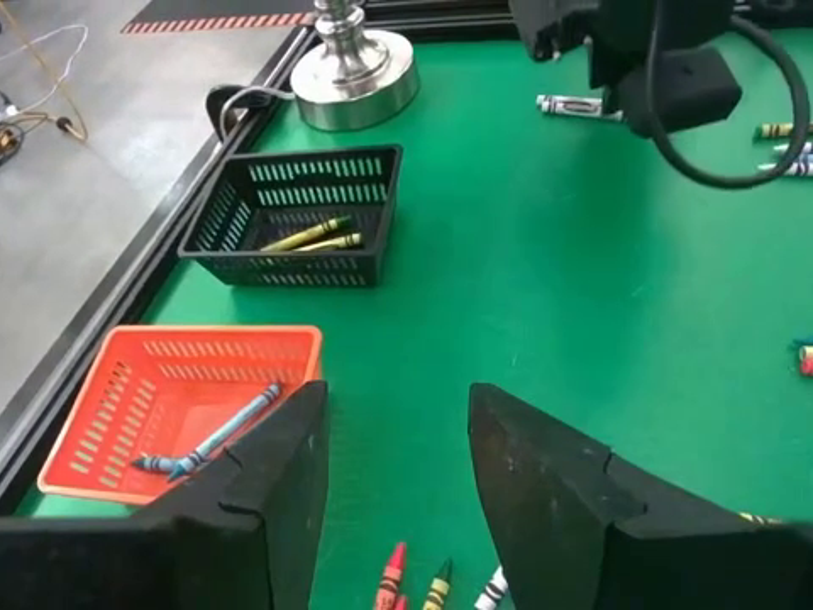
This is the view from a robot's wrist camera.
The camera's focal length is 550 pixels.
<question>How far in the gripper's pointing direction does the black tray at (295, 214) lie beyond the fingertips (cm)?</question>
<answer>That'd be 38.4 centimetres.</answer>
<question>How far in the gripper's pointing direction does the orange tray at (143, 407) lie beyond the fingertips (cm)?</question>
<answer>That'd be 24.1 centimetres.</answer>
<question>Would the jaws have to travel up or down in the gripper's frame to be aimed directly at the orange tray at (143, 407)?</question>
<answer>Move down.</answer>
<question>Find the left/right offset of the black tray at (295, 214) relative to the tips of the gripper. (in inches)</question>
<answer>Estimate: 2.3 inches left.</answer>
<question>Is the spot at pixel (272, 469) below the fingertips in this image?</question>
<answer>Yes.</answer>
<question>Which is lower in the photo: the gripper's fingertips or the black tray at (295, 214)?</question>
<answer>In the photo, the gripper's fingertips appear lower than the black tray at (295, 214).</answer>
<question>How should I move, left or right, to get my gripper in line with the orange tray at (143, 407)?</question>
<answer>My answer: left.</answer>
